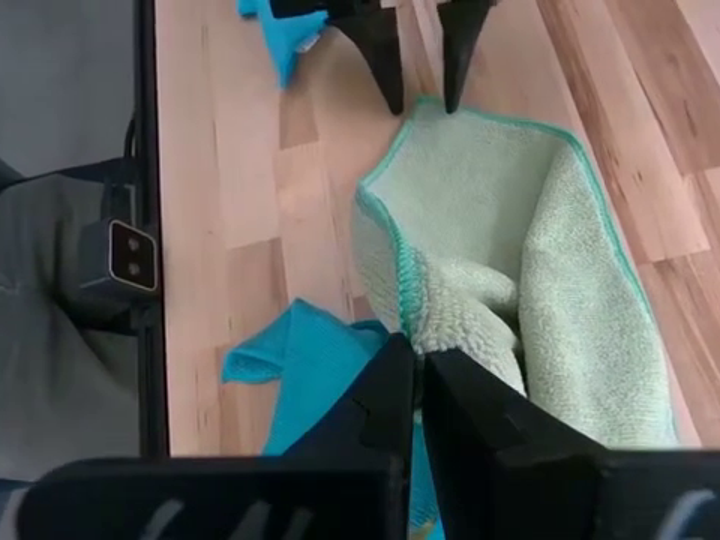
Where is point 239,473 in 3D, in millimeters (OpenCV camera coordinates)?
(-9, 14, 35)

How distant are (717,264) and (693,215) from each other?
0.033 m

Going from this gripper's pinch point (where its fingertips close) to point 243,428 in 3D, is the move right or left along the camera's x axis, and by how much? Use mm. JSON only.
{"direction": "left", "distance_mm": 88}

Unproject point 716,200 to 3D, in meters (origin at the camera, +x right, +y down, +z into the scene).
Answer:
(0.218, -0.043, 0.290)

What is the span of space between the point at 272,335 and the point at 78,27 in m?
1.900

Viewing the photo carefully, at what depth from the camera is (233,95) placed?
0.401 m

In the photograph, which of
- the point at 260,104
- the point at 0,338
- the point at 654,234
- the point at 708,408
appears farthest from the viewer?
the point at 0,338

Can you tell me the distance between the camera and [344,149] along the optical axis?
0.361 m

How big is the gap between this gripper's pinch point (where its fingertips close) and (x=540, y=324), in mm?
172

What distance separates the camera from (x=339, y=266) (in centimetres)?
33.5

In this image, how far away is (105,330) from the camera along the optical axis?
58.3 cm

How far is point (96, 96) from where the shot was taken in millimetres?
1582

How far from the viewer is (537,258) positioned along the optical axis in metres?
0.278

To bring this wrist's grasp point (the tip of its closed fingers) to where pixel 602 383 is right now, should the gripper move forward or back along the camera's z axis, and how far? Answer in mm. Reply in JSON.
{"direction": "forward", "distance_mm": 136}

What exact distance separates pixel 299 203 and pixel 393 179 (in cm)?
7.1

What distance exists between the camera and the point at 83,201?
0.597 meters

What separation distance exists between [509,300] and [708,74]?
0.691 feet

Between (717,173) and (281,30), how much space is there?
0.326 meters

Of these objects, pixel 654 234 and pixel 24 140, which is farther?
pixel 24 140

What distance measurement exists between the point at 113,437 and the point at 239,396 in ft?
1.014

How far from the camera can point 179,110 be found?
409 mm

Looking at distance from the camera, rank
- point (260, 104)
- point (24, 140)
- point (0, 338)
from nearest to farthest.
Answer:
point (260, 104) → point (0, 338) → point (24, 140)

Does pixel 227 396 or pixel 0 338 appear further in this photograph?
pixel 0 338

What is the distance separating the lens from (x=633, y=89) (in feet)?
1.059

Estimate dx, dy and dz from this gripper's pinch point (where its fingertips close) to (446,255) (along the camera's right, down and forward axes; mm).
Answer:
(43, -28, 205)

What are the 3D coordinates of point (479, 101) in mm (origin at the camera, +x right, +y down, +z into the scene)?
(86, -121, 347)

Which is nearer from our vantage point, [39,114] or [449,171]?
[449,171]
